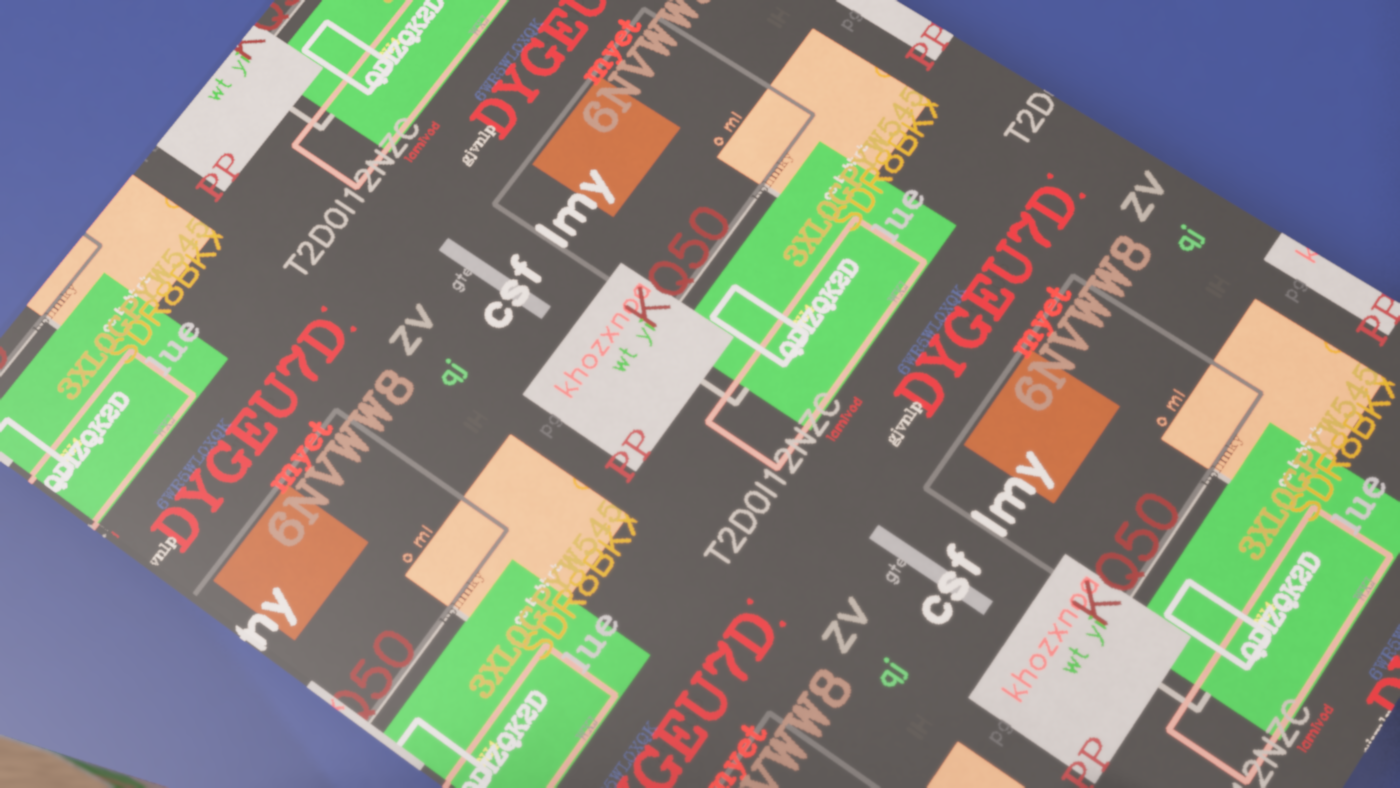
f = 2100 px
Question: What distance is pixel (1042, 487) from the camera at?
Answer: About 0.275 m

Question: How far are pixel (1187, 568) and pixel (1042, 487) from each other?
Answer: About 0.021 m

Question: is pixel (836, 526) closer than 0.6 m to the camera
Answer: Yes

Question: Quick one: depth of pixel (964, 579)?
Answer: About 0.272 m

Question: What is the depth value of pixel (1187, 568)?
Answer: About 0.271 m

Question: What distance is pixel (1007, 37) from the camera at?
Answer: About 0.308 m

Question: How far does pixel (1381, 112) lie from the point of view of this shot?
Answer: About 0.300 m

